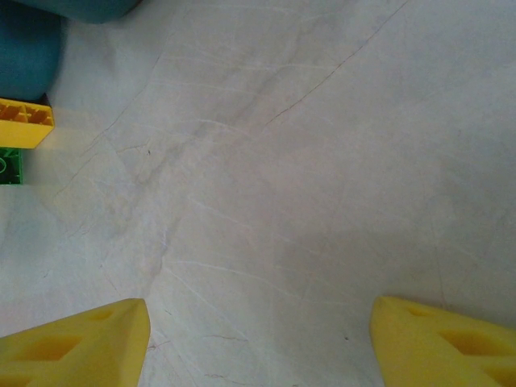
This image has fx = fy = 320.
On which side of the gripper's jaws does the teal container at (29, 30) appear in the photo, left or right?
left

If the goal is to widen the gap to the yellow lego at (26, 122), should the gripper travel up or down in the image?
down

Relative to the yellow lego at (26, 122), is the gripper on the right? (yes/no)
yes

